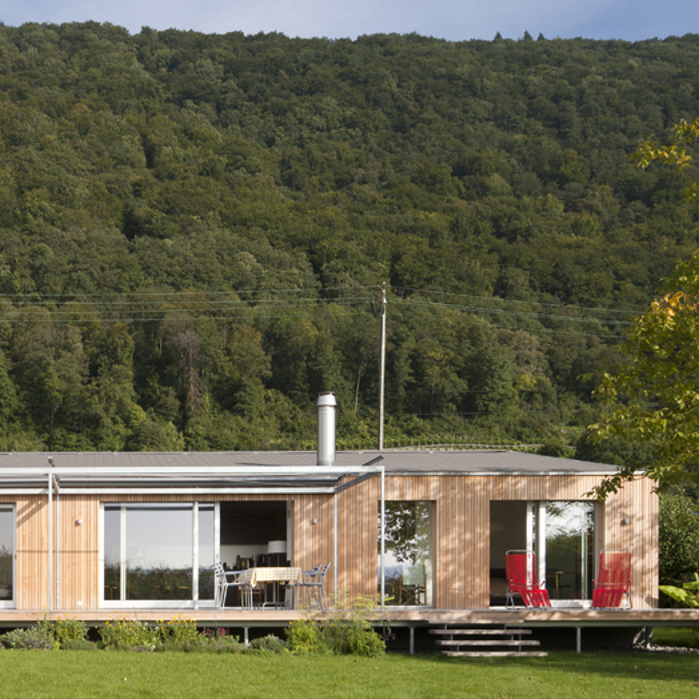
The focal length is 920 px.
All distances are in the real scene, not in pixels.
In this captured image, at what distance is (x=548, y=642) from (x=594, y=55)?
155 ft

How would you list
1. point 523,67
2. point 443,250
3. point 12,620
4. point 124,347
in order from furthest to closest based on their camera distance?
point 523,67 > point 443,250 > point 124,347 > point 12,620

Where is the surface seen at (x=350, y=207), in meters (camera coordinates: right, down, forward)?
(0.05, -7.10, 48.24)

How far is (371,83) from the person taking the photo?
56.7 metres

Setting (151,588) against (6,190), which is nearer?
(151,588)

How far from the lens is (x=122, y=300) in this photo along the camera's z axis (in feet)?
131

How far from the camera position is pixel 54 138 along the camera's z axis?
157 ft

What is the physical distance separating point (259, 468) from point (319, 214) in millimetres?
34446

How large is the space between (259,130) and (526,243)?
715 inches

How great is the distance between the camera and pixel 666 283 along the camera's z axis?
13009 mm

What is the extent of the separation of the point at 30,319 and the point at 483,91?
30359 millimetres

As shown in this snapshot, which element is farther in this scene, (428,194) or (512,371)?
(428,194)

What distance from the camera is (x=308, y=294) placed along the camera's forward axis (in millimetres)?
41667

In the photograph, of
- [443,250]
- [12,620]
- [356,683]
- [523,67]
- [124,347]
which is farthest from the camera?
[523,67]

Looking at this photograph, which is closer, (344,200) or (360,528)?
(360,528)

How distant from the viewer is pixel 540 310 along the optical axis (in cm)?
4013

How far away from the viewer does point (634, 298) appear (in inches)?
1532

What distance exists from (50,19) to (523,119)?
93.2 feet

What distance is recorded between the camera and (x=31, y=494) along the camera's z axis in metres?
14.1

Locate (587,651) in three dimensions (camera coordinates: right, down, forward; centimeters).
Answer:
(352, 445, 1302)

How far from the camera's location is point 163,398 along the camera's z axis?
35485mm

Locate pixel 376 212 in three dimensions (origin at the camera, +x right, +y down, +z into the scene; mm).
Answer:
(1386, -6687, 47199)

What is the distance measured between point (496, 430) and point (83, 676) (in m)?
27.8
